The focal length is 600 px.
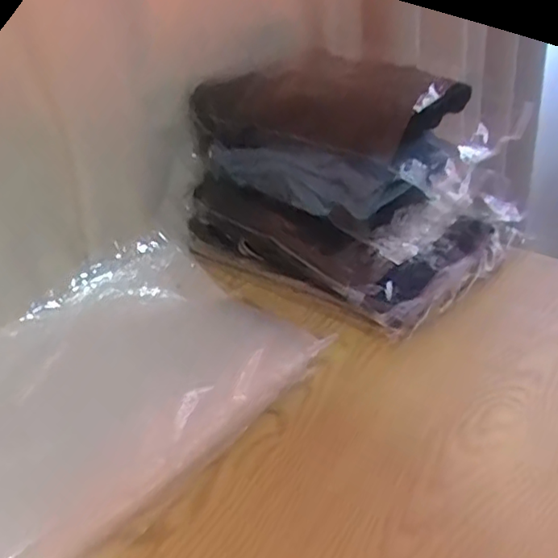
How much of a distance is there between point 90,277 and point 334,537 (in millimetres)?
410

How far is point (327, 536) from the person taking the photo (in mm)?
450

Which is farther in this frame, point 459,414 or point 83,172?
point 83,172

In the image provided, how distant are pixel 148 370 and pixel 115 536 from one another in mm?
183

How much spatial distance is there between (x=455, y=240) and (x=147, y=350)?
39.0cm

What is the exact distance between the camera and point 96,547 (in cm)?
45.7

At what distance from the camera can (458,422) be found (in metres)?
0.531

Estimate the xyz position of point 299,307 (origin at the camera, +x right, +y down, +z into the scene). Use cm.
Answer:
(2.5, 3.4, 71.6)

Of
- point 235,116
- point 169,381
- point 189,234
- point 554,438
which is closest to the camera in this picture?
point 554,438

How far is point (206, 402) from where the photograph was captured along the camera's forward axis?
0.543m

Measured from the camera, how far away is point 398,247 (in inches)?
25.87

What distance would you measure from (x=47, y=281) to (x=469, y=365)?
0.477 meters

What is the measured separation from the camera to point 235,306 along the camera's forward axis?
2.173 feet

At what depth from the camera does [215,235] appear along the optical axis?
2.716ft

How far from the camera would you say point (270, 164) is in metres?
0.700

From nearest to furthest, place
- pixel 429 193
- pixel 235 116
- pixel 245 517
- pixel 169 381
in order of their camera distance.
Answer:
pixel 245 517 → pixel 169 381 → pixel 429 193 → pixel 235 116

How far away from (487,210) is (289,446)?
0.385 metres

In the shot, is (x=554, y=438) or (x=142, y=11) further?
(x=142, y=11)

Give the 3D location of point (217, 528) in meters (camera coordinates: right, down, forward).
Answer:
(-0.048, 0.195, 0.465)

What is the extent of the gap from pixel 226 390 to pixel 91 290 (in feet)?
0.787

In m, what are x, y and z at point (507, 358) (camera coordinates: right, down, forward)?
(0.228, 0.079, 0.595)

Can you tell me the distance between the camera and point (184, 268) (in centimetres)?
71.5

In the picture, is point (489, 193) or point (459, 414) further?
point (489, 193)
